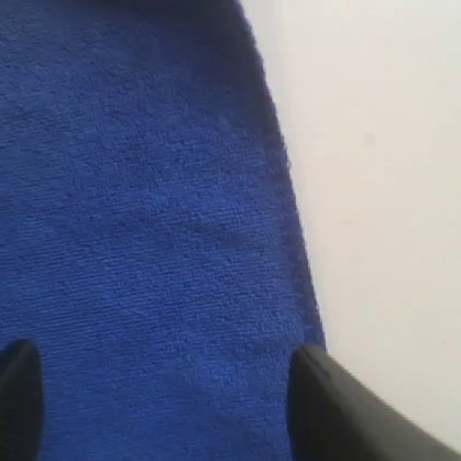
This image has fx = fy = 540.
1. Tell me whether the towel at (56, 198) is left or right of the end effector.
left
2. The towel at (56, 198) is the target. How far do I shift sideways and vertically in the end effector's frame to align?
left: 3.1 centimeters; up: 2.6 centimeters
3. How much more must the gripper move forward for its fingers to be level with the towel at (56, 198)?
5.8 centimeters
